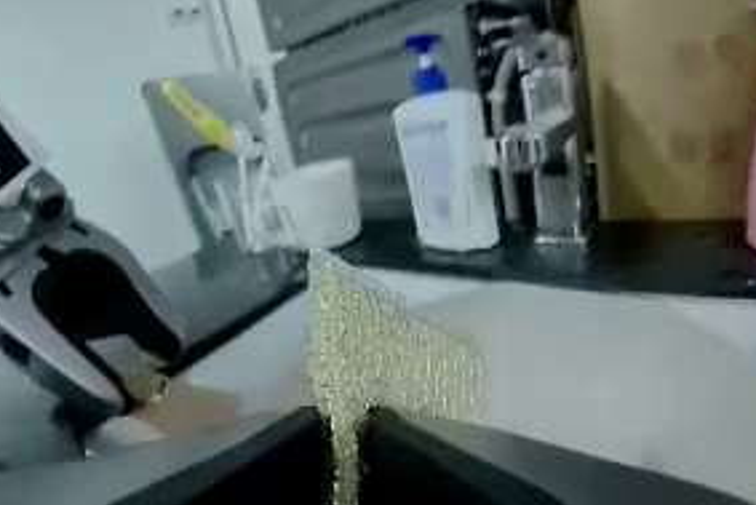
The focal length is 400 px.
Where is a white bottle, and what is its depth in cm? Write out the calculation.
Position in the image: (444, 137)
Edges: (428, 37), (456, 248)
Apparent size = sqrt((456 - 428)^2 + (248 - 37)^2) = 213 px
Actual size: about 20.1 cm
Distance = focal length * actual size / apparent size = 400 * 20.1 / 213 = 37.7 cm
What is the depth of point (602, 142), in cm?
34.8
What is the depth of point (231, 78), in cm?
231.4
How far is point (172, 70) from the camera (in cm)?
211.9
